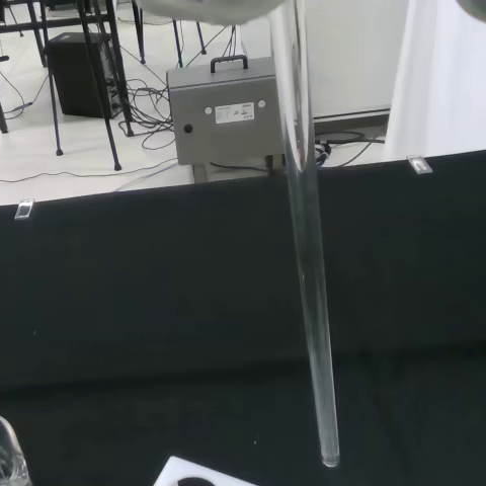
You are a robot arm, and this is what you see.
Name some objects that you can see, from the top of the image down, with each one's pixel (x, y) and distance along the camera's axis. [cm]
black computer tower: [68, 58], 279.6 cm
gray metal box: [232, 112], 221.3 cm

